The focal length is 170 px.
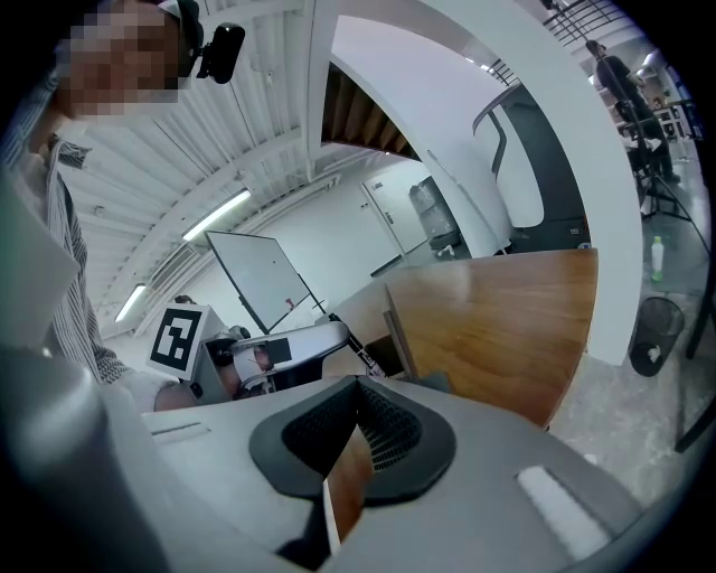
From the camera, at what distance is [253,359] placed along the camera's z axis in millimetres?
120

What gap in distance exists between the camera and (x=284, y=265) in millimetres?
1933

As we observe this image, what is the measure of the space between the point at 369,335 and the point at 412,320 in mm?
132

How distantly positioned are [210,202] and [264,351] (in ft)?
10.085

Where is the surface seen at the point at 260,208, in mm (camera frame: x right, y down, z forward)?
(-1979, -1589, 2942)

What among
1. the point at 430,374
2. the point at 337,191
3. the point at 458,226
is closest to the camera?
the point at 430,374

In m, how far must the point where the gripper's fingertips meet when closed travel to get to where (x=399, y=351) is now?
0.042

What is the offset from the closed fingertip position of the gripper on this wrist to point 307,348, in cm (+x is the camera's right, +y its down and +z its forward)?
(-3.7, 0.0, 3.2)

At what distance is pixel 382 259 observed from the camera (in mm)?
3677

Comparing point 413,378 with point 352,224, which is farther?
point 352,224

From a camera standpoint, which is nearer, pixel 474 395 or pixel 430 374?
pixel 474 395

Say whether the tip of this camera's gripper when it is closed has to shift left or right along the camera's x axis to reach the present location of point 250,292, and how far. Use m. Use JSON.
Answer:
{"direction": "left", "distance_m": 0.786}

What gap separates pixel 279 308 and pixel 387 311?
1434 millimetres

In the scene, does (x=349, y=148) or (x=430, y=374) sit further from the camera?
(x=349, y=148)

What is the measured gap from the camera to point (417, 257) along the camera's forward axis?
3032 millimetres

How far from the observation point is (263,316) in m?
1.115

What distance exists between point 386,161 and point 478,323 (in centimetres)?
465.7

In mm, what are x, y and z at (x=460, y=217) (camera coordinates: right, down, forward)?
(711, -491, 1032)

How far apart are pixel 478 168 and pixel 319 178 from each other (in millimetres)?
2818

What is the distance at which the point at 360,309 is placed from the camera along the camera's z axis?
73.6 cm

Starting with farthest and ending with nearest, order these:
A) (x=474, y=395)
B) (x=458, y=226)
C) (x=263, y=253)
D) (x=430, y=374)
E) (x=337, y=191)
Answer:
(x=337, y=191), (x=458, y=226), (x=263, y=253), (x=430, y=374), (x=474, y=395)

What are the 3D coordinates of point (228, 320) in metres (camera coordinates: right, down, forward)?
(-2.600, 0.659, 2.875)

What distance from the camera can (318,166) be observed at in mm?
2619

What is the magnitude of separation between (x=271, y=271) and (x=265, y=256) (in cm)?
18.3

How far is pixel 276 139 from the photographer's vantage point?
5.348 feet

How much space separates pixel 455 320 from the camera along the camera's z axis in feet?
1.006

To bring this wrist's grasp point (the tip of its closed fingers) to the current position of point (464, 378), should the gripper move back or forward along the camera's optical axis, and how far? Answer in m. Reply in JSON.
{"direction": "forward", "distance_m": 0.082}
